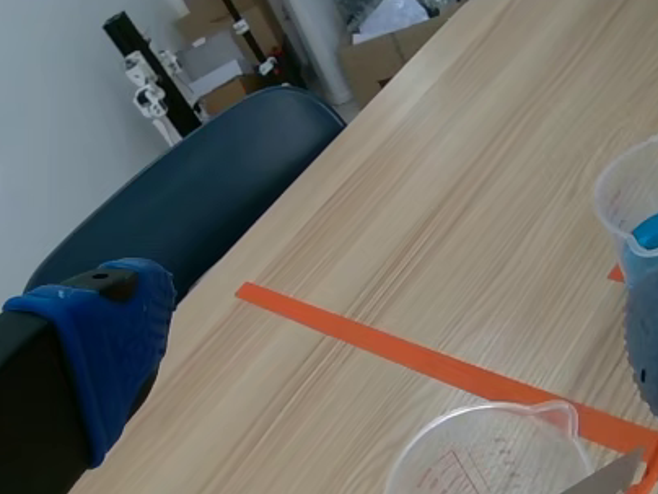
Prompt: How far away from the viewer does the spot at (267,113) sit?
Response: 75.7 cm

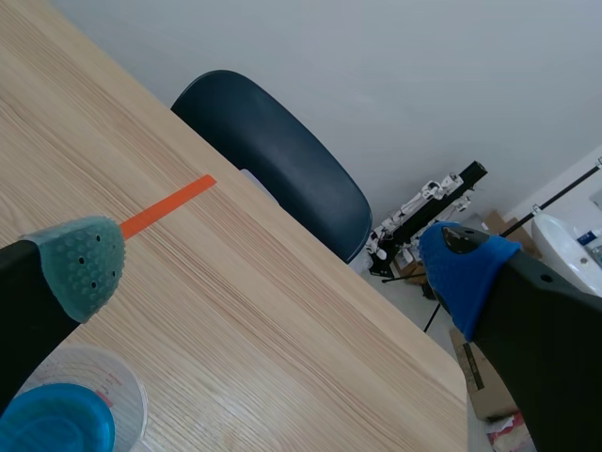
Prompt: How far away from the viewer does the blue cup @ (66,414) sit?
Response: 27.0 cm

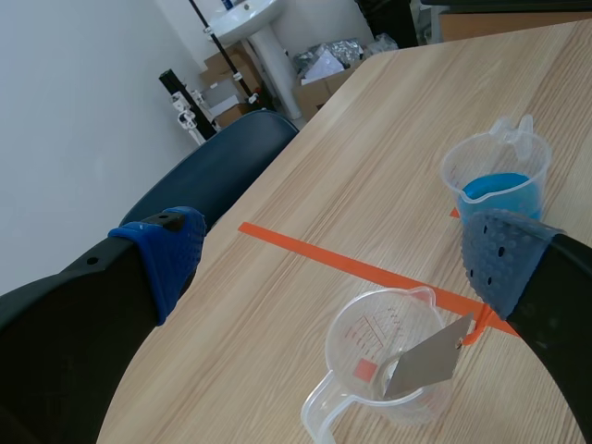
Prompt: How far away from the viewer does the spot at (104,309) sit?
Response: 7.9 cm

